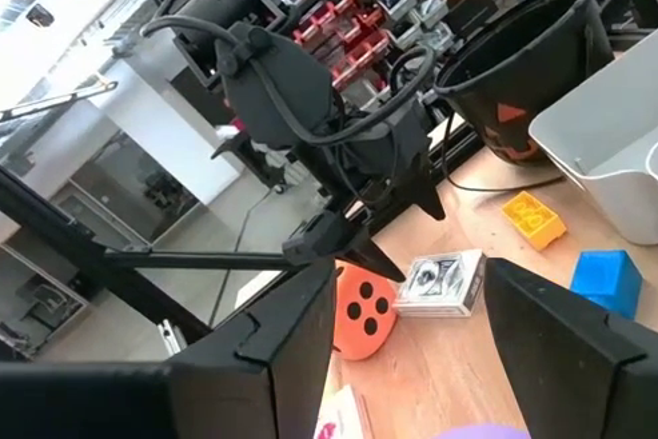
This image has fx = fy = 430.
(1) Measure the width of the small yellow-orange block at pixel (539, 224) from the image.
Solution: 1.2 inches or so.
(2) I'd like to know which is nearer the camera: the small blue block at pixel (607, 276) or the box at pixel (438, 292).
Solution: The small blue block is closer to the camera.
(3) what is distance of the small yellow-orange block at pixel (539, 224) to the camera
Solution: Roughly 15.1 inches.
